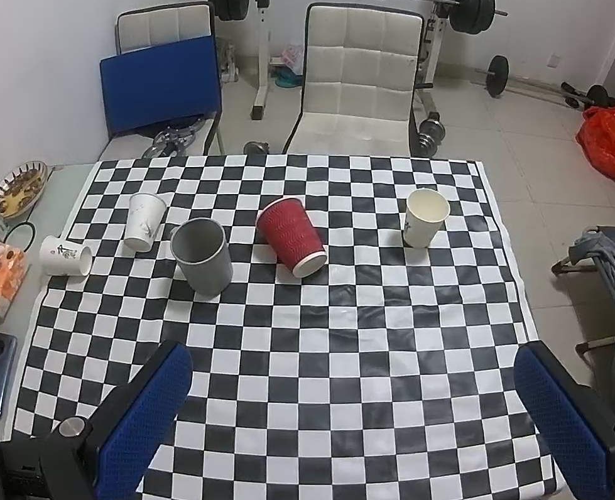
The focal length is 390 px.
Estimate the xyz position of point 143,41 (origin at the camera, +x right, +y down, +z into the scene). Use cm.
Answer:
(-67.5, -80.9, 127.9)

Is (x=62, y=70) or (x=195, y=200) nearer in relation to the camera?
(x=195, y=200)

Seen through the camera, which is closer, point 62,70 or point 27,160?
point 27,160

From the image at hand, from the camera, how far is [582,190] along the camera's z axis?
1816 mm

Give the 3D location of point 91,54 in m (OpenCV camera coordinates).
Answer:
(-0.816, -0.694, 1.129)

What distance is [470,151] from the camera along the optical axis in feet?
6.45

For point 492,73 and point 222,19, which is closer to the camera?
point 222,19

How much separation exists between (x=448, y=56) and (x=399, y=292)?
2.37m

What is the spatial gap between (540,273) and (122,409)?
1778 millimetres

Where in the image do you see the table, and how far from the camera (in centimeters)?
(293, 372), 55.9 centimeters

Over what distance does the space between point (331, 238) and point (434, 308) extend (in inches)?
8.72

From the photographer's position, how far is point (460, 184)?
2.564 feet

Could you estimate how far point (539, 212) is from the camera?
1.71 meters

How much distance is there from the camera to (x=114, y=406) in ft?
0.27

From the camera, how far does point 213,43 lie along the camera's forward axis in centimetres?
127.6

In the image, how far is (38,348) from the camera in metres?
0.56

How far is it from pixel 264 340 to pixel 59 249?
414 millimetres

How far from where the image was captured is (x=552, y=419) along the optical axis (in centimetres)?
7.9
